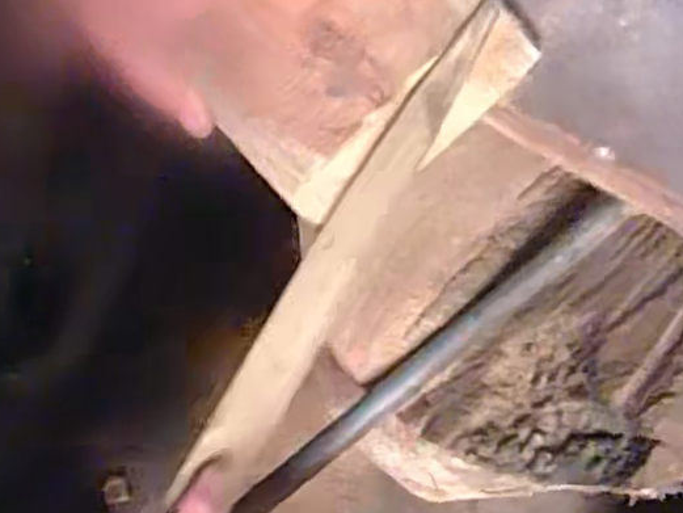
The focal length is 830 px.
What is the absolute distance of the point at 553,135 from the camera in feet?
1.337

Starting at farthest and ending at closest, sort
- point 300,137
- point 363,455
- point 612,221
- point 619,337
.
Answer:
point 363,455, point 612,221, point 619,337, point 300,137

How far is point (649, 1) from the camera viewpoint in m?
0.427

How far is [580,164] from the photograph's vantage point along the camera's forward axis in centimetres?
41.8

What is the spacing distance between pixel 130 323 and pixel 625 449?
0.325 m

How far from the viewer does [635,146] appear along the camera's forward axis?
1.343ft

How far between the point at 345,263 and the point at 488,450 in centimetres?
21.9

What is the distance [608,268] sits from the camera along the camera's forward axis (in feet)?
1.845

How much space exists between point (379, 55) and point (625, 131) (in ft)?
0.432

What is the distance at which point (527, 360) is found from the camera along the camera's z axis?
559 millimetres

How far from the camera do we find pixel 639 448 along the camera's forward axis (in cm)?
47.5

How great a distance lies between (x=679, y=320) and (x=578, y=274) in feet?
0.275

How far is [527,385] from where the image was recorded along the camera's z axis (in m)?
0.551

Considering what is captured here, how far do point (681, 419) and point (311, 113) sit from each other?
0.914 feet

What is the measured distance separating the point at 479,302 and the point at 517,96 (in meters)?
0.203

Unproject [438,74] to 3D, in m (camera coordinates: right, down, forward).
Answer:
(0.043, -0.081, 0.374)

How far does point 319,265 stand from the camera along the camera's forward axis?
367 millimetres

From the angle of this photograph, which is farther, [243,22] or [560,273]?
[560,273]

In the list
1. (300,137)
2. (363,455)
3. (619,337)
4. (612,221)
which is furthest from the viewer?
(363,455)

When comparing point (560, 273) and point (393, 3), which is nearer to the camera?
point (393, 3)

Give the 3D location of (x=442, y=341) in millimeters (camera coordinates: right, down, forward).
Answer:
(70, 59, 577)

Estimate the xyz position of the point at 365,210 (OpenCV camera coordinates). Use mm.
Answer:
(10, -20, 368)

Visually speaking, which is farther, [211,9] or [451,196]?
[451,196]
